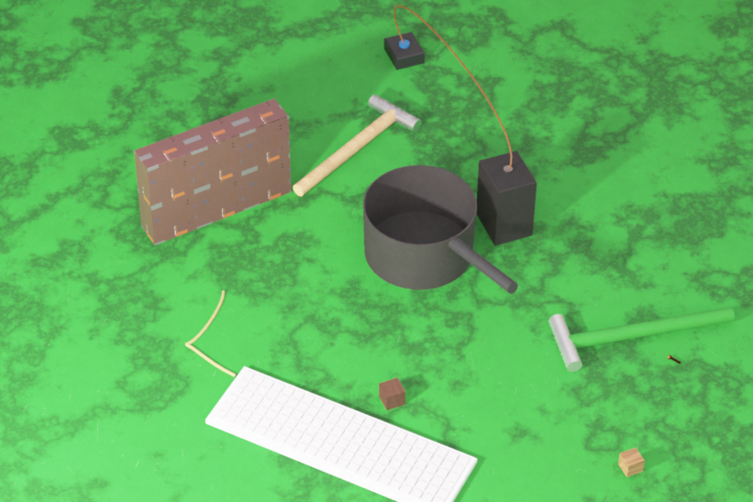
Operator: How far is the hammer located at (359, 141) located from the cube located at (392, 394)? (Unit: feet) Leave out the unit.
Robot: 2.1
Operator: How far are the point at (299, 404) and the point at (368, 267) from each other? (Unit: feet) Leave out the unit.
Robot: 1.1
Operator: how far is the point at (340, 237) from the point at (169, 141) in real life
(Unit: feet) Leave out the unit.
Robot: 1.2
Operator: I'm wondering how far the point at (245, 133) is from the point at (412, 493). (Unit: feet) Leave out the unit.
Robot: 2.4
